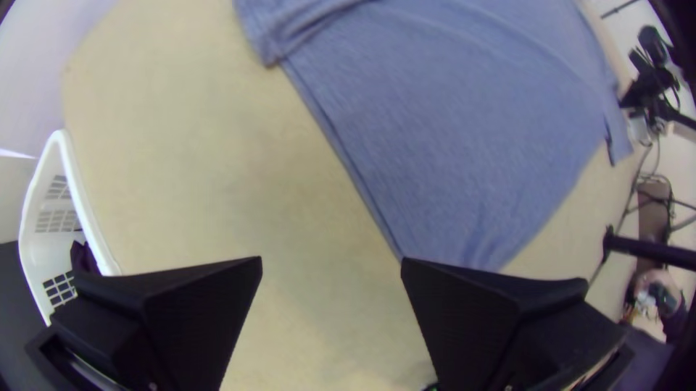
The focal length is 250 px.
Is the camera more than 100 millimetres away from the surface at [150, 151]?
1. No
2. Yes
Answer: 2
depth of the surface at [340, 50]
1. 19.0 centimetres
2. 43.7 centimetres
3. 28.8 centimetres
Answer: 1
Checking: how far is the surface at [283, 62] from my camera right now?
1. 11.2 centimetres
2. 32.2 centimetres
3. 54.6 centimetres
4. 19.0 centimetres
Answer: 4
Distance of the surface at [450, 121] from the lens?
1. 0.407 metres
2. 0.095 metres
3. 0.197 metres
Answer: 3
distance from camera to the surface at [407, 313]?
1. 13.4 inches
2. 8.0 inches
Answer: 2
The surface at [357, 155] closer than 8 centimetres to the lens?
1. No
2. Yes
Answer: 1
